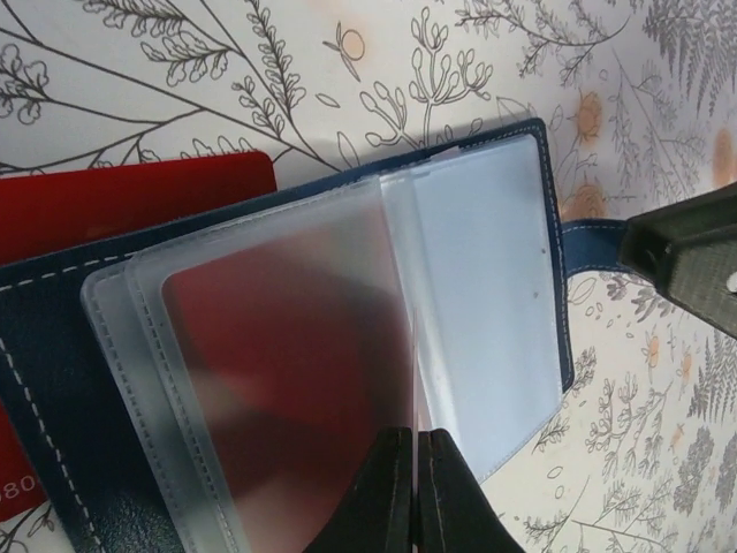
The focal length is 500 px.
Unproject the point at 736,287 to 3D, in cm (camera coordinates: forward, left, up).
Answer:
(12.3, -9.6, -0.3)

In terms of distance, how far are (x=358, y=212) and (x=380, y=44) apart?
0.153 ft

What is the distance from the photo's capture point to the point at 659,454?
0.896ft

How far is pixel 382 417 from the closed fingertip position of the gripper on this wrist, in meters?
0.03

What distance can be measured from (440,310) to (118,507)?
8.1cm

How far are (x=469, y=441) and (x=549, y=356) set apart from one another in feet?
0.15

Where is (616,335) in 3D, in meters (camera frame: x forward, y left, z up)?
(0.224, -0.116, -0.028)

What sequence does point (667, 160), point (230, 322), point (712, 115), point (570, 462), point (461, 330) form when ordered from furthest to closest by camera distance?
point (712, 115) > point (667, 160) > point (570, 462) > point (461, 330) > point (230, 322)

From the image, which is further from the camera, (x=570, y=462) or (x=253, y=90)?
(x=570, y=462)

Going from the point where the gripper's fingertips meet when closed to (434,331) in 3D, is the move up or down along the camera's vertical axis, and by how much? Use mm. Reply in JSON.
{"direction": "up", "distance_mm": 20}

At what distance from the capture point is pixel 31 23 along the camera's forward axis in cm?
8.2

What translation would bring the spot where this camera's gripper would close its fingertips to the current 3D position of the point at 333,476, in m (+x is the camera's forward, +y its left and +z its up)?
(0.016, 0.017, -0.010)

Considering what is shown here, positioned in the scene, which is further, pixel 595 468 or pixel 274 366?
pixel 595 468

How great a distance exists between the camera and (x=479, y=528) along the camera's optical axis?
58 millimetres

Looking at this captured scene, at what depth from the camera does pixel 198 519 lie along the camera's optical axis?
0.310 feet

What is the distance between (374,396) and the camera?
11.7 centimetres

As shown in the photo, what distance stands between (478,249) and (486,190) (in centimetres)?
1.7

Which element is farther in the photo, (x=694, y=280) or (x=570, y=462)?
(x=570, y=462)

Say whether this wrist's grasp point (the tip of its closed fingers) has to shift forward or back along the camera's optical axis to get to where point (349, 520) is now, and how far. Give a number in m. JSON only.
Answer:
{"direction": "back", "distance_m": 0.033}

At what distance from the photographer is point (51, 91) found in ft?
0.28

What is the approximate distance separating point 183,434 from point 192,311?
0.072ft

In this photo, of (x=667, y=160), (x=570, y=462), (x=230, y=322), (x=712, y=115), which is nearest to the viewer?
(x=230, y=322)

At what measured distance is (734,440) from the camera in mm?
375

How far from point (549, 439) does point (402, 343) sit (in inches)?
4.26

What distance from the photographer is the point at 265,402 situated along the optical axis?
0.321 feet

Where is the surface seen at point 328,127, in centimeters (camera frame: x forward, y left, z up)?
(11.8, 0.9, 3.5)

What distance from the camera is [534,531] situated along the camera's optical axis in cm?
19.4
